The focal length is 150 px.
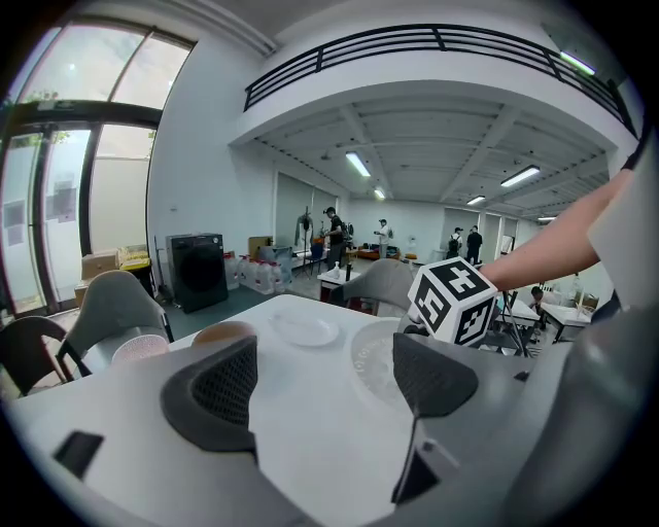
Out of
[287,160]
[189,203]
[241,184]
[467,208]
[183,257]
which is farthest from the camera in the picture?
[467,208]

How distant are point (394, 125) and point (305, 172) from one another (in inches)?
121.71

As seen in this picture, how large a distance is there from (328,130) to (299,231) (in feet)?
8.429

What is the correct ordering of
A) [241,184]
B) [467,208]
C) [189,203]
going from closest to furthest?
[189,203], [241,184], [467,208]

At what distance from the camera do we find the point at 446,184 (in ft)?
13.423

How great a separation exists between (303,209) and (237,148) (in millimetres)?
2611

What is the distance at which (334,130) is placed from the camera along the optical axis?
2.417 m

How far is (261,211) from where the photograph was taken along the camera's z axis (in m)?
3.468

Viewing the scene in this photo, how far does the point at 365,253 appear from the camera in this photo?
6109 mm

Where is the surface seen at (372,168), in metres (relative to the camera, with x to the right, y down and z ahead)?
(1.257, -2.691, 4.068)

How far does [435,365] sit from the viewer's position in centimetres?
12.3

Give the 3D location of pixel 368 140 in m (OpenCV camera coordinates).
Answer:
(0.754, -2.317, 2.526)

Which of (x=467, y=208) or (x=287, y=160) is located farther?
(x=467, y=208)

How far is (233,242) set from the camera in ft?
9.739

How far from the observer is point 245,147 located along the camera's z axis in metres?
2.684

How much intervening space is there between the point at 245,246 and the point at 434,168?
506.4 cm

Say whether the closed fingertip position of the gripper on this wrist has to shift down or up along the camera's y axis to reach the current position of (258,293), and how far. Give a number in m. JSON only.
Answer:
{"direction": "down", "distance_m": 0.496}

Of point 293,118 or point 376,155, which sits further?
point 376,155

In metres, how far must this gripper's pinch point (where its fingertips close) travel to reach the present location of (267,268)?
2.605

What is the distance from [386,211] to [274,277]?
217.04 inches

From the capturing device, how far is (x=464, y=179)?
308.8 centimetres

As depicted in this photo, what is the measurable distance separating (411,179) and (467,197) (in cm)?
268.2

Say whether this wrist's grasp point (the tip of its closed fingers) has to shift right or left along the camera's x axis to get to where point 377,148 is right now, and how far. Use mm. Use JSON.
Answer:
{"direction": "right", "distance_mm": 1089}

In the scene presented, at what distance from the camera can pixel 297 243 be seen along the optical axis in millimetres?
4333

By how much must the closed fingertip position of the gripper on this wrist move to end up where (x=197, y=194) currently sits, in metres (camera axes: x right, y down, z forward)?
(-2.316, -1.234, 2.042)

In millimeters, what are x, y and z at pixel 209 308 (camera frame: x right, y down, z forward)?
(-1590, 632, 1754)

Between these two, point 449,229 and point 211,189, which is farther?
point 449,229
